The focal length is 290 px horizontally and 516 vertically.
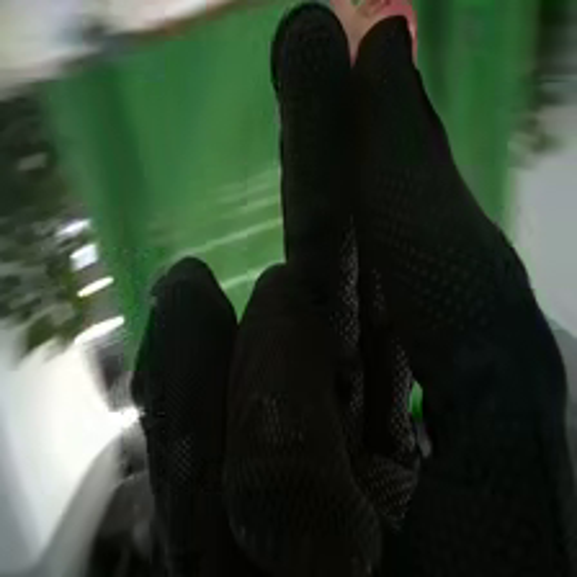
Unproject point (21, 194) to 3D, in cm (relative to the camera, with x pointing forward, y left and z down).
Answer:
(231.4, 216.0, -41.4)

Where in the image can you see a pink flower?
(374,11)

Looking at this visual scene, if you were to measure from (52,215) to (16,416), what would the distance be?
0.97 meters

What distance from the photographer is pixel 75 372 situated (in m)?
2.95

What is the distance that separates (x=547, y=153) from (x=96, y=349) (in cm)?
434.2

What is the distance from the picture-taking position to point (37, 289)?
8.138 feet

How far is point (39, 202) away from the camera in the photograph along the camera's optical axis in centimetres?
236.4

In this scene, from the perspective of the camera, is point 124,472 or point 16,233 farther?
point 124,472

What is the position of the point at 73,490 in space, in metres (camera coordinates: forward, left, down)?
(2.811, 2.125, 1.122)

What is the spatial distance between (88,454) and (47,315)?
998 millimetres

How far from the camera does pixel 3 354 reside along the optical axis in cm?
232.6

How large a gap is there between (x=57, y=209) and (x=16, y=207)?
26.7 cm

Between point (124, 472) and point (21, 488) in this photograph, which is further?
point (124, 472)

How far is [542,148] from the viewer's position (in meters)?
2.23

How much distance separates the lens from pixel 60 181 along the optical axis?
238.9 centimetres

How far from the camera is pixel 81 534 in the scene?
2.81m

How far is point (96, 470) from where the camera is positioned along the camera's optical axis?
3072 millimetres
